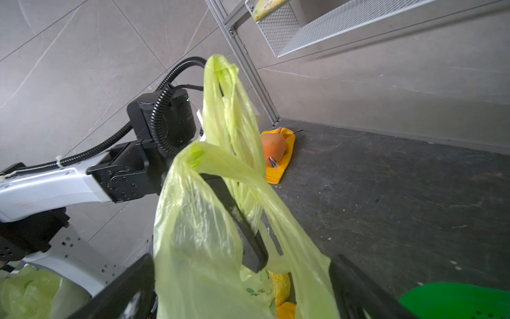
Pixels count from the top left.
Estimate the distance from the fingertips to the green plastic basket at <436, 300>.
Answer: I estimate 0.232 m.
